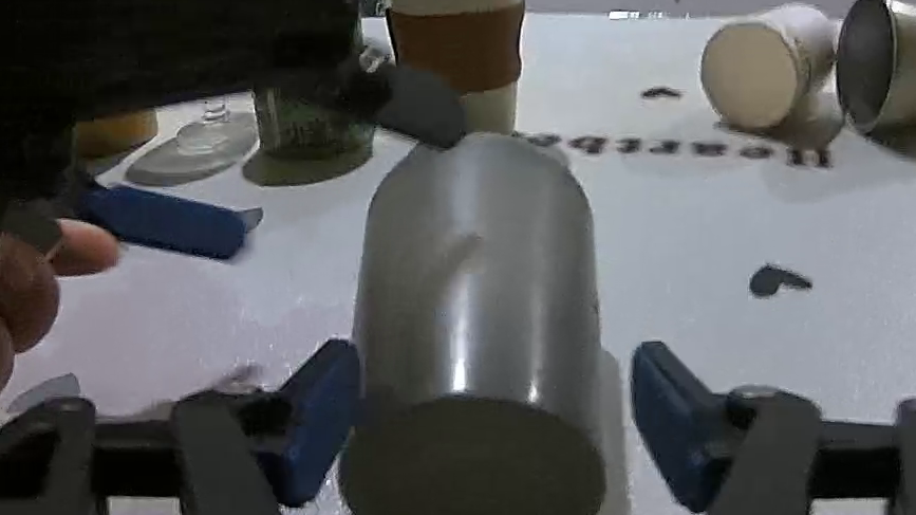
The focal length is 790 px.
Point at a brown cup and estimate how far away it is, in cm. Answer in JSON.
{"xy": [458, 7], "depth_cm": 40.2}
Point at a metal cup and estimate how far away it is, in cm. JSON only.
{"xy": [909, 65], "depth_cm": 37.8}
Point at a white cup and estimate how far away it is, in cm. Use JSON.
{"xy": [762, 65], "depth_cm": 41.9}
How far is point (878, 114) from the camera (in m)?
0.423
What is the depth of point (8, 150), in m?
0.129
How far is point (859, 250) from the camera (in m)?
0.300
